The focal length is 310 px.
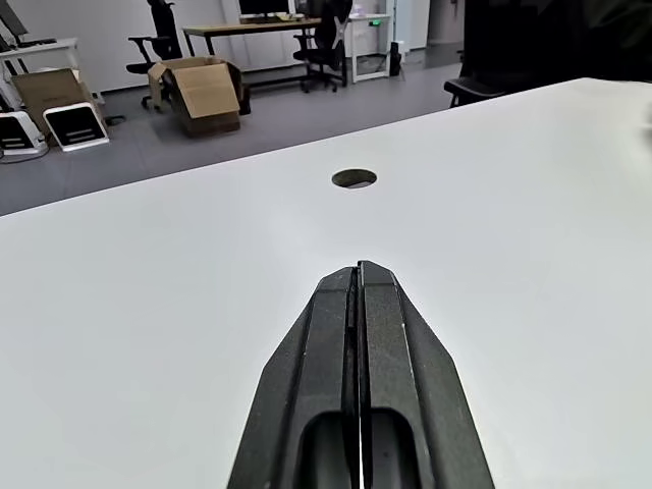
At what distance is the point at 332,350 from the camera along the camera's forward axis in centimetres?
6.3

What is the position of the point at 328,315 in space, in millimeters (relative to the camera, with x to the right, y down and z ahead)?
(-2, 12, 72)

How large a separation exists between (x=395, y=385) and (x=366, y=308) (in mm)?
19

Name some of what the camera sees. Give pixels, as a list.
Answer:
- cardboard box [204, 91]

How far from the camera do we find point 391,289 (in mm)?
77

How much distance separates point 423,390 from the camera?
57mm

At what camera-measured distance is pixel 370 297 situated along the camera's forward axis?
0.243 ft

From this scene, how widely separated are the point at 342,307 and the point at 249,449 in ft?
0.112

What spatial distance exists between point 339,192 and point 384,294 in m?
0.298

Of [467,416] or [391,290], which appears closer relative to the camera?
[467,416]

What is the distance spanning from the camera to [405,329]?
67 millimetres

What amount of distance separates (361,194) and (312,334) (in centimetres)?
30.4

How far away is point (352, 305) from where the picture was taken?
0.252ft

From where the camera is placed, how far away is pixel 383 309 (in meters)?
0.071

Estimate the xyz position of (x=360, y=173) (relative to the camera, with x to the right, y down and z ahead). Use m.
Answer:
(0.031, -0.114, 0.393)

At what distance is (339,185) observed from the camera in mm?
370
